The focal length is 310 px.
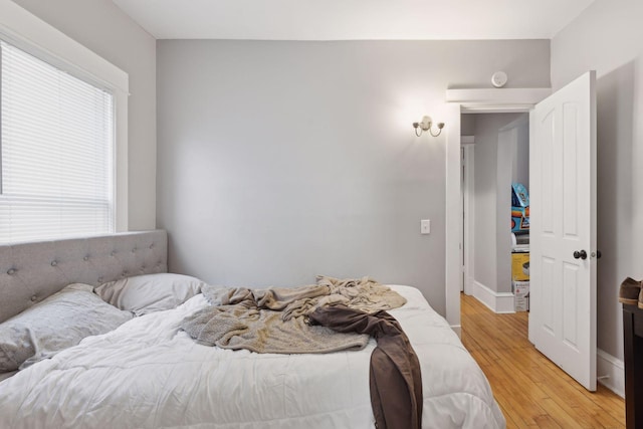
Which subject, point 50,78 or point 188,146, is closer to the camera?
point 50,78

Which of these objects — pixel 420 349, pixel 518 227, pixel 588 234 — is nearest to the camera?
pixel 420 349

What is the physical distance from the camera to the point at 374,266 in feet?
8.60

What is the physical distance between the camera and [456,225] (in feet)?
8.52

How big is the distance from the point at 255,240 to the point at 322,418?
1665 mm

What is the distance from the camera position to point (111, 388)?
1.13 metres

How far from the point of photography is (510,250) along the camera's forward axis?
3.62 metres

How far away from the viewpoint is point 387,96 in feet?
8.51

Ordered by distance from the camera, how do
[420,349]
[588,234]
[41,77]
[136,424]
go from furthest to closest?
[588,234] → [41,77] → [420,349] → [136,424]

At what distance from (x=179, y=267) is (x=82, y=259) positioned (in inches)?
34.1

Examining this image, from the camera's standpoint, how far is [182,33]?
2.51m

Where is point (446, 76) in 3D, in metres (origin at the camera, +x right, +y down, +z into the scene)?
(1.06, -1.16, 2.61)

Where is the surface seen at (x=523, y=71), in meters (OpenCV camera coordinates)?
(1.73, -1.22, 2.63)

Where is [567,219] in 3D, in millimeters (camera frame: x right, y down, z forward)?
(1752, 36, 2199)

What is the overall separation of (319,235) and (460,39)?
203cm

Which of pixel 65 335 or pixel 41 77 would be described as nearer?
pixel 65 335

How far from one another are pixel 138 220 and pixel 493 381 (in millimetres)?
2884

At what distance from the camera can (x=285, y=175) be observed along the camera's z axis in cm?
260

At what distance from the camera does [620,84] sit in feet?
6.64

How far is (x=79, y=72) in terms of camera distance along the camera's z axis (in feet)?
6.28

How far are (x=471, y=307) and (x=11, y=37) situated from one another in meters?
4.44

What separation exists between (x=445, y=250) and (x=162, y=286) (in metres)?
2.18
